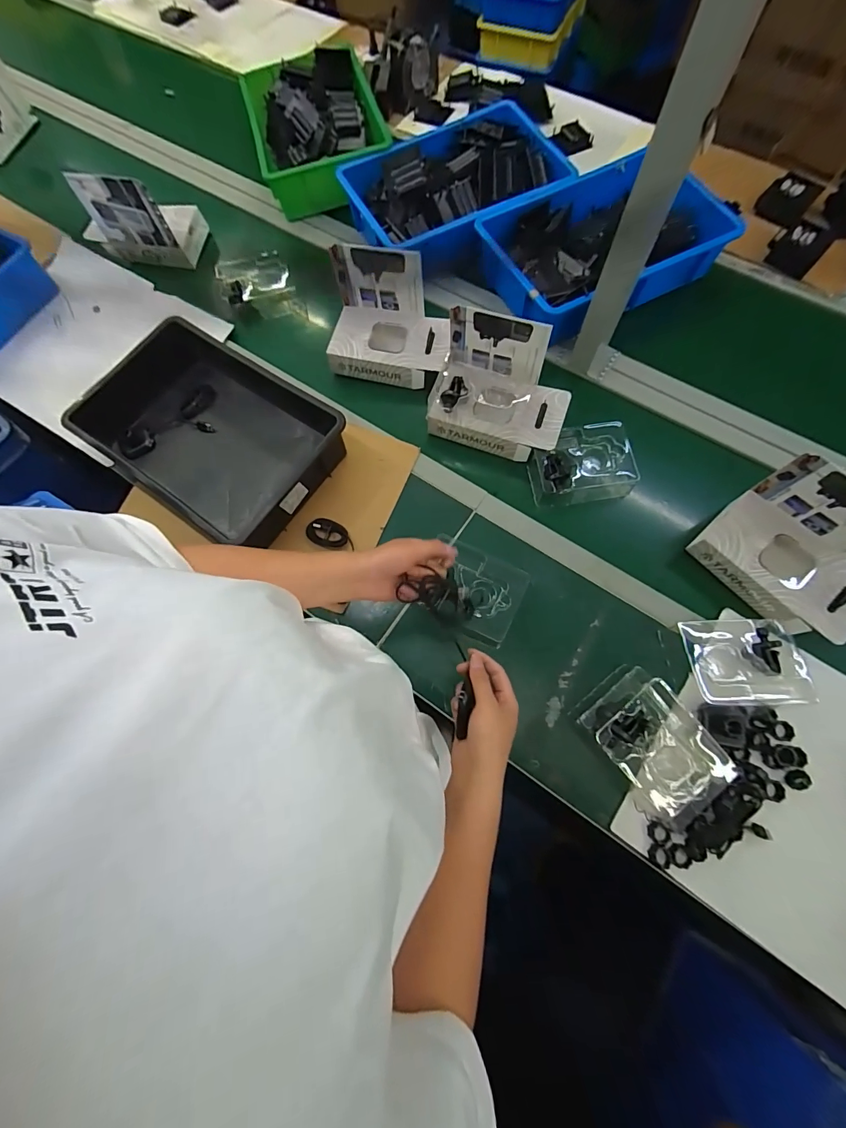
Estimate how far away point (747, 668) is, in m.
0.56
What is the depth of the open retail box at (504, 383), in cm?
67.8
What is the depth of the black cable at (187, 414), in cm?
75.5
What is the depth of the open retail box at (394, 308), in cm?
73.0
